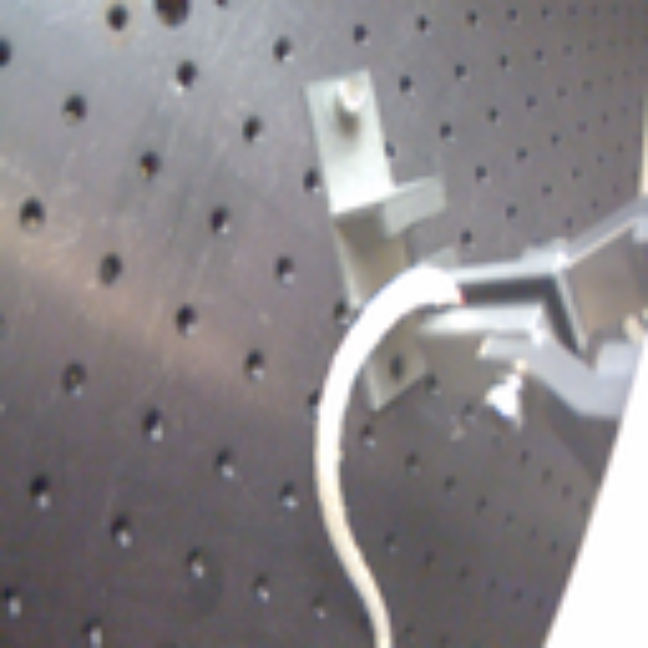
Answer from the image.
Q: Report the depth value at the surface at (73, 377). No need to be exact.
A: 131 millimetres
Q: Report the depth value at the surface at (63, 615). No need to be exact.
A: 122 millimetres
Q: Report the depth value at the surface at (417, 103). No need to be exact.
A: 192 millimetres
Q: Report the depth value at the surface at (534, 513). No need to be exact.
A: 243 millimetres
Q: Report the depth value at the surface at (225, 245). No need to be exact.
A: 149 millimetres
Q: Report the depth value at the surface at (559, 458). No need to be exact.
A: 255 millimetres
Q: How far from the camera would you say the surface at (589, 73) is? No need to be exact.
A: 277 millimetres
